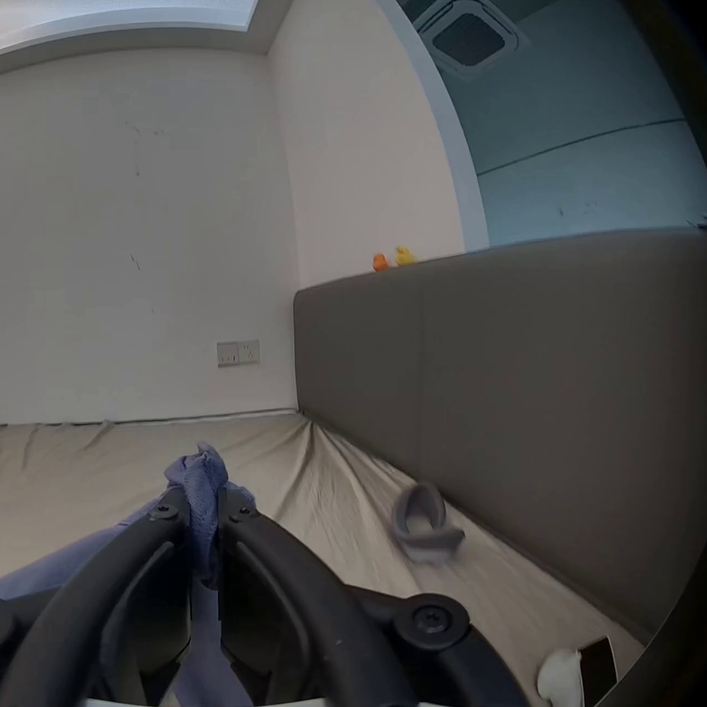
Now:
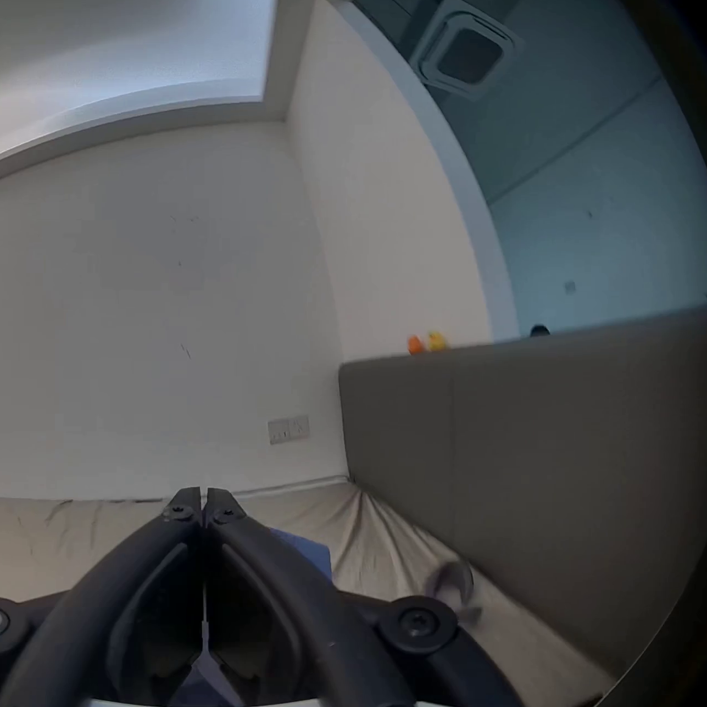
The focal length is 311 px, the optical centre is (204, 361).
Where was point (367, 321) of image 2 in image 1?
[329, 245]
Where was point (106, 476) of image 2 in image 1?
[44, 398]
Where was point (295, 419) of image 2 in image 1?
[245, 344]
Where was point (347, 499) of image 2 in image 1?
[297, 428]
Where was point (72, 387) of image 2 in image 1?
[12, 301]
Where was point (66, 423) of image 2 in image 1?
[4, 340]
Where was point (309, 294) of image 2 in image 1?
[269, 218]
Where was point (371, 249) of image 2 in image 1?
[340, 173]
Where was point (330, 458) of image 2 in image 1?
[280, 388]
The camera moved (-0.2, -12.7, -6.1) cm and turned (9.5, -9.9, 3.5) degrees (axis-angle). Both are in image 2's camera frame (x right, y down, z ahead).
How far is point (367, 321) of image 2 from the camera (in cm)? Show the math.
Same point in image 1: (329, 245)
Lens distortion: too large to triangulate
Depth by eye ≈ 100.2 cm
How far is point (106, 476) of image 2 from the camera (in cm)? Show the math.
Same point in image 1: (44, 398)
Lens distortion: too large to triangulate
Depth by eye ≈ 130.0 cm
